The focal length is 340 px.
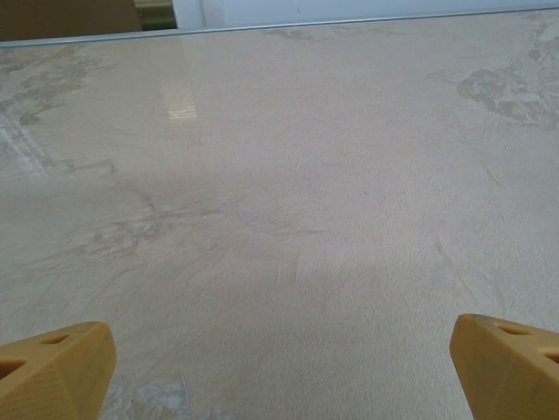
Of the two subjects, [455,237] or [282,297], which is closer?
[282,297]

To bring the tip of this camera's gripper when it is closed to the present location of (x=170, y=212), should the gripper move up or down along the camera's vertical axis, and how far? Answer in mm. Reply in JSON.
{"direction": "up", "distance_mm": 32}

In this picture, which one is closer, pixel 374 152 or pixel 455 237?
pixel 455 237

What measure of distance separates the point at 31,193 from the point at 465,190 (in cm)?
28.5

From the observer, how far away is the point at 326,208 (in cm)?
21.1

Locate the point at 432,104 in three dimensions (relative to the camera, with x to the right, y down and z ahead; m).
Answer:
(0.129, -0.085, 0.278)

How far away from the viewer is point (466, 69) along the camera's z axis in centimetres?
31.2

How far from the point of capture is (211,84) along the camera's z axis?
303 mm

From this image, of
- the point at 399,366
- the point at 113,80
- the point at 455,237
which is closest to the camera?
the point at 399,366

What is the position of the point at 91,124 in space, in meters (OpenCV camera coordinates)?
(-0.147, -0.066, 0.269)

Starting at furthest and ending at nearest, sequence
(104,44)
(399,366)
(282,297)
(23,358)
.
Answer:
(104,44) > (282,297) > (399,366) > (23,358)

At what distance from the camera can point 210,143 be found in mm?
252

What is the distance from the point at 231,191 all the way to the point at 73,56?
25.7 cm

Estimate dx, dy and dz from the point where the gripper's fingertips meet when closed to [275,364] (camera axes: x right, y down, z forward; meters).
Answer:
(-0.001, 0.037, 0.060)

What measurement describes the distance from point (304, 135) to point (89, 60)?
24.1 cm

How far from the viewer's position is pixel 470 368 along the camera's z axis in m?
0.086

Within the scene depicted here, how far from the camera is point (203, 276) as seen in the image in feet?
0.601

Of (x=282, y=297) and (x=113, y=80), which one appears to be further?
(x=113, y=80)

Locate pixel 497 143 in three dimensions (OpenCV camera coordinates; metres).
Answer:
(0.162, -0.047, 0.247)

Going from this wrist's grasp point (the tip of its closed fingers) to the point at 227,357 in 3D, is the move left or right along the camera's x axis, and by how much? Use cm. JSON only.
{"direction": "left", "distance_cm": 2.3}

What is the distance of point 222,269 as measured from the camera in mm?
186

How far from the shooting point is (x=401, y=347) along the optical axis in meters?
0.158

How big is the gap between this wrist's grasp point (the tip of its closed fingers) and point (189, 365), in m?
0.082

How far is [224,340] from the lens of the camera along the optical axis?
16.1 centimetres

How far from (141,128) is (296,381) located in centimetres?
21.4

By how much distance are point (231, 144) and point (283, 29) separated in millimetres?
196

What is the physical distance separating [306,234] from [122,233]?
109 mm
